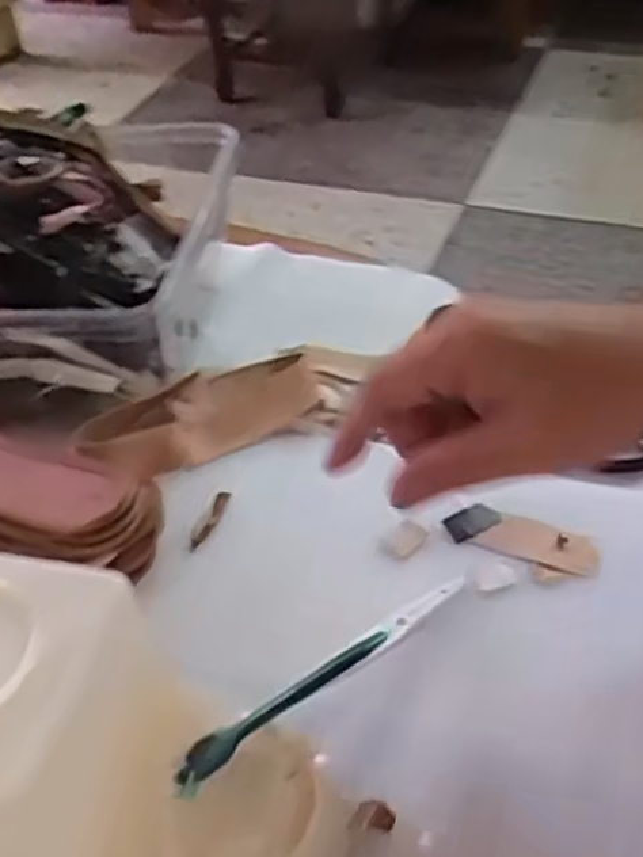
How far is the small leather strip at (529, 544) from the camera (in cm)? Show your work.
Edge pixels: (443, 519), (599, 564)
Real size across the line of sight ≈ 8.8 cm
Apparent size = √((599 − 443)² + (564 − 519)²) = 162 px
Focal length ≈ 920 px
Depth = focal length × real size ÷ apparent size = 920 × 8.8 ÷ 162 = 50.0 cm
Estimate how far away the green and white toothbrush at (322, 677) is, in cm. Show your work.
Edge pixels: (176, 787), (462, 576)
Real size across the line of sight ≈ 15.7 cm
Apparent size = √((462 − 176)² + (787 − 576)²) = 355 px
Depth = focal length × real size ÷ apparent size = 920 × 15.7 ÷ 355 = 40.7 cm
